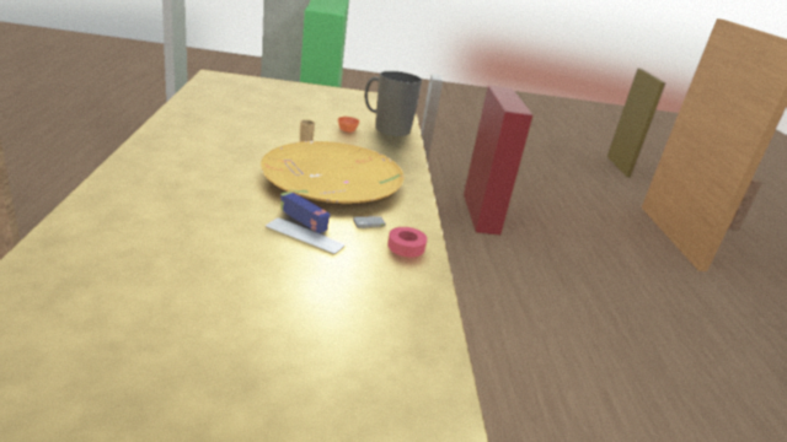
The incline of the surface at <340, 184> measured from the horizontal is 0 deg.
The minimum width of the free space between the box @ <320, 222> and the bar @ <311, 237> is 0.7 cm.
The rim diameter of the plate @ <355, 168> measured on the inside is 26.3 cm.
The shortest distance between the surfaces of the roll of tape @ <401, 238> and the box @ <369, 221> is 3.3 cm.
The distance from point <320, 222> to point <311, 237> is 2.8 cm.
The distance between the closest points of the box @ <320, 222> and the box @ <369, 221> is 4.7 cm.
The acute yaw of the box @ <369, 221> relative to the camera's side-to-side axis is 20 deg.
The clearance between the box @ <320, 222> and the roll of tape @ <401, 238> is 9.5 cm.
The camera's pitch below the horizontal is 28 deg.
